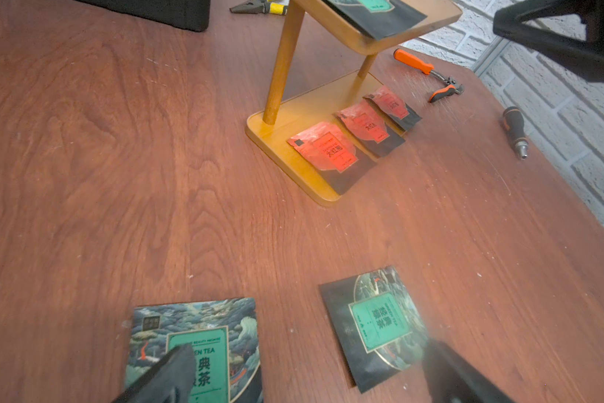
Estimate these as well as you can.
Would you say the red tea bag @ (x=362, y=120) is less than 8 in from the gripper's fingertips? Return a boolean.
false
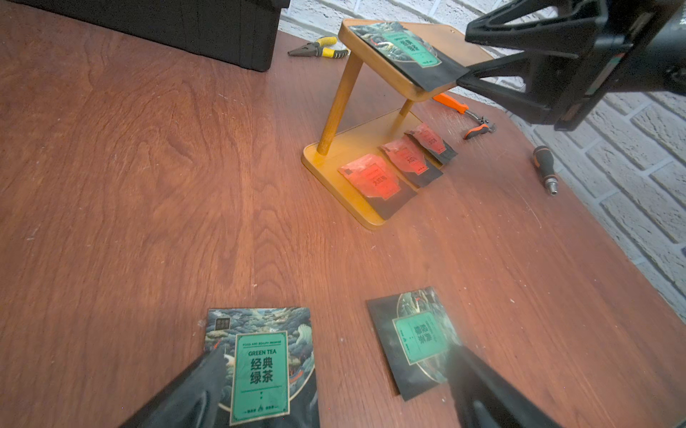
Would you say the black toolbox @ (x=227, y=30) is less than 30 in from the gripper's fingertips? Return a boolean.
true
